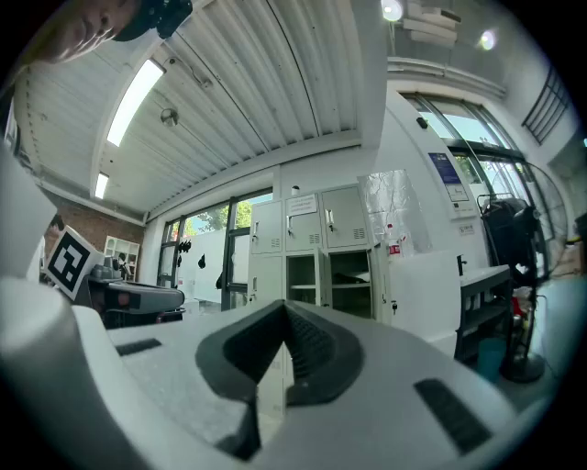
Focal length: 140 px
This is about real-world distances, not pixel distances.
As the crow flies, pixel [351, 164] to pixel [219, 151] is 1.77 metres.
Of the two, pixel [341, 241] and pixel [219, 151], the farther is pixel [219, 151].
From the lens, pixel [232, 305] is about 1.93 metres away.
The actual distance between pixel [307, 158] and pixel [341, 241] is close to 1.36 metres.
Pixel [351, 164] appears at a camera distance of 1.45 metres.
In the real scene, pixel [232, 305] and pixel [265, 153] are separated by 2.31 metres, point to point.
